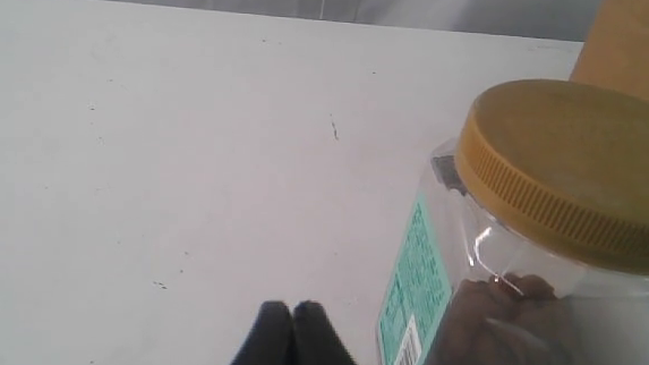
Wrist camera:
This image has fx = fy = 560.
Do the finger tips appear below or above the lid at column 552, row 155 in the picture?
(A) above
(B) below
B

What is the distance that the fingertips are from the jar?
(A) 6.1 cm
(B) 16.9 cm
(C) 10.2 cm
C

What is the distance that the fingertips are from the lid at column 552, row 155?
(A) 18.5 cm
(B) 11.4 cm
B

